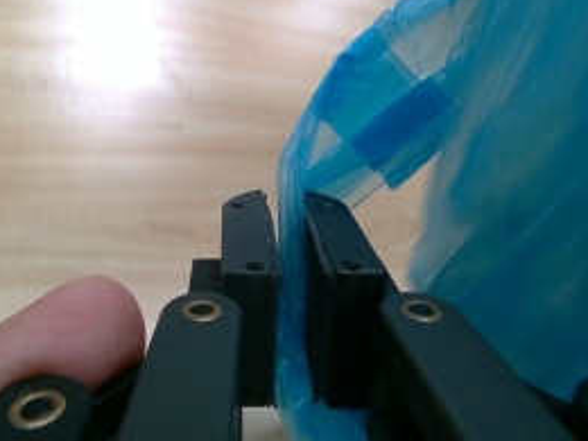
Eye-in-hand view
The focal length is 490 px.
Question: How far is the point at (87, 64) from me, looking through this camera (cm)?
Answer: 23.0 cm

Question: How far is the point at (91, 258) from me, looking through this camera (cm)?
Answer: 17.3 cm

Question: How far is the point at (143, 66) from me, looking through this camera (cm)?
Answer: 24.7 cm

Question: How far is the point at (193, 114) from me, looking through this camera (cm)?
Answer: 24.2 cm

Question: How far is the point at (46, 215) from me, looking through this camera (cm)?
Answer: 17.4 cm

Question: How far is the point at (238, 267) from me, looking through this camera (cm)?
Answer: 8.2 cm

